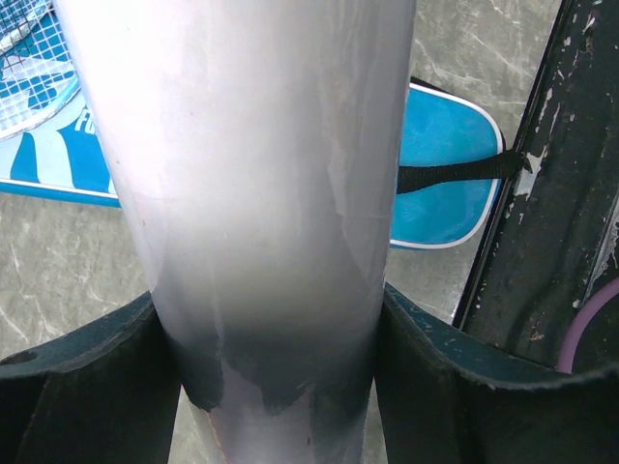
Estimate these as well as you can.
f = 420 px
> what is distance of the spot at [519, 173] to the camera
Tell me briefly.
The camera is 11 inches from the spot at [519, 173].
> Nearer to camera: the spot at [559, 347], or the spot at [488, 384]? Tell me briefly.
Should be the spot at [488, 384].
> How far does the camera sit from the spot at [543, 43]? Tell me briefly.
11 inches or so.
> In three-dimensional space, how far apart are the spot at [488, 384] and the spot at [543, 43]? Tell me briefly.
My estimate is 12 inches.
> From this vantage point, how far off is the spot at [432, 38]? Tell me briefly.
Maybe 12 inches.
